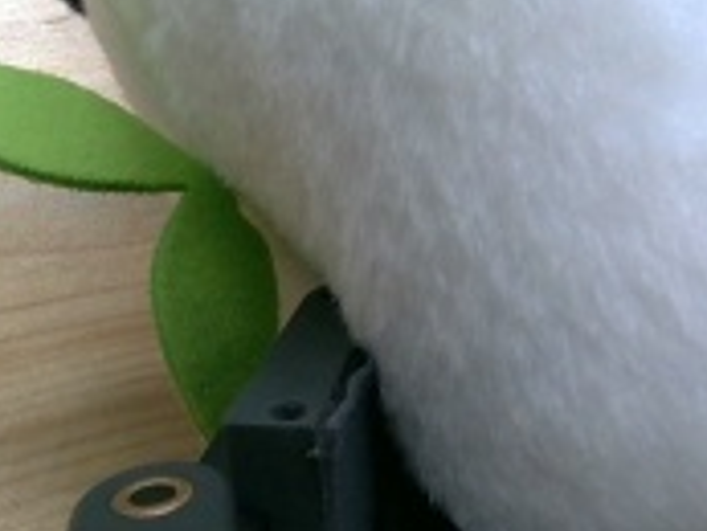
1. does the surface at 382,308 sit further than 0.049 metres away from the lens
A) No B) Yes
B)
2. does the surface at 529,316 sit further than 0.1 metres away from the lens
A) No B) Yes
A)
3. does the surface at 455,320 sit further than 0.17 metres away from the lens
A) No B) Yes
A)
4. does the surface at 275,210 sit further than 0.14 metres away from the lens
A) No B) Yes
A)
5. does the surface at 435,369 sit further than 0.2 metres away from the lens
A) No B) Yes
A)
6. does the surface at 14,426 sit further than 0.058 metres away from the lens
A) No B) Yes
B)
